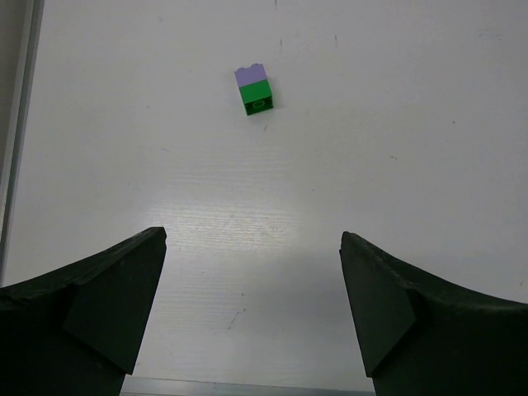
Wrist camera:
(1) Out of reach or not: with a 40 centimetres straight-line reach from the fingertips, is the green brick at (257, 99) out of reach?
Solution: no
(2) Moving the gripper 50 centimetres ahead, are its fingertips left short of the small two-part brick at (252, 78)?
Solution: no
